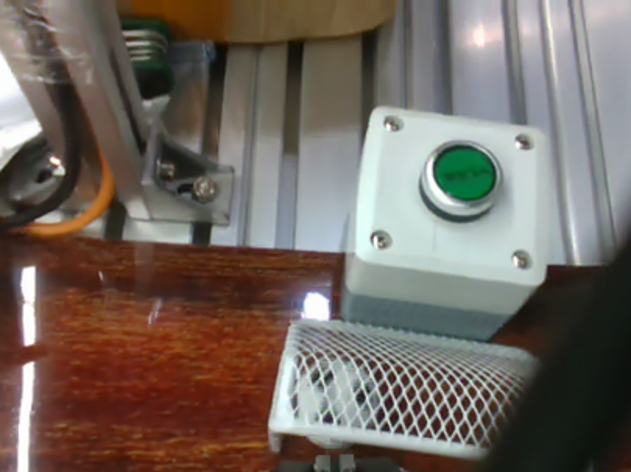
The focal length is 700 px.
Query: What's the distance from my viewpoint to the green button?
1) 10.1 inches
2) 19.6 inches
Result: 1
Query: I'm wondering whether the green button is less wide than 2.1 inches.
1) Yes
2) No
Result: 1
